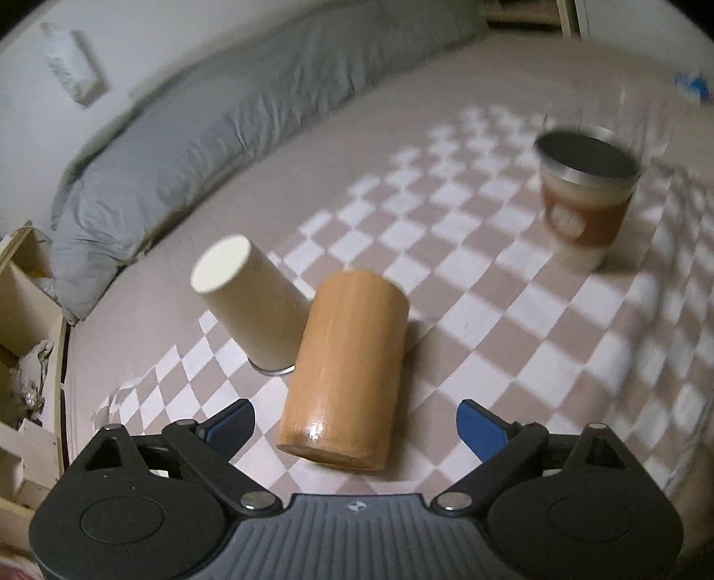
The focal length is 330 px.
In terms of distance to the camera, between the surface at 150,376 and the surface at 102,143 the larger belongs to the surface at 102,143.
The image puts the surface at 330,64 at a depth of 828 millimetres.
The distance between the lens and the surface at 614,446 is 67 millimetres.
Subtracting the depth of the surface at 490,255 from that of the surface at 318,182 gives 332 millimetres.
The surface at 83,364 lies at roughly 539 millimetres from the camera.
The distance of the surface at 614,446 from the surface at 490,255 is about 233 millimetres.
